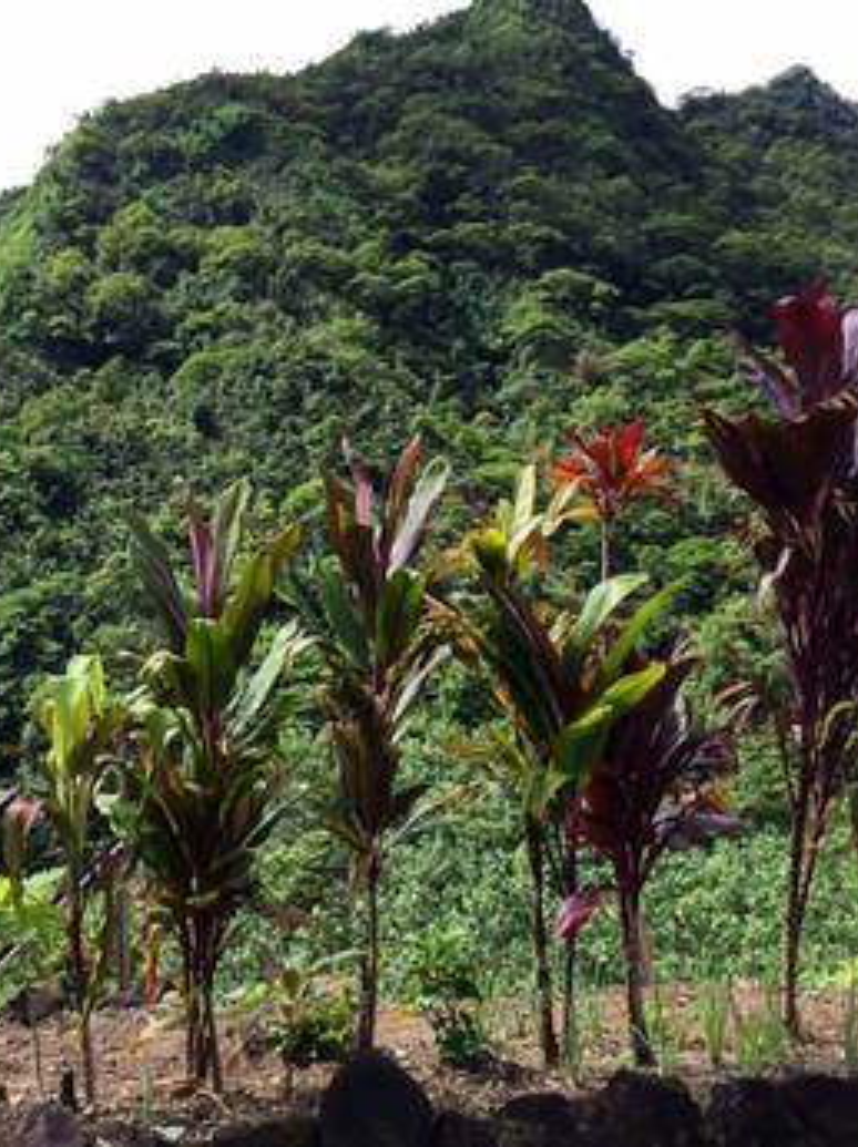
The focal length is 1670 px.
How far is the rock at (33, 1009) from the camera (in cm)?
425.8
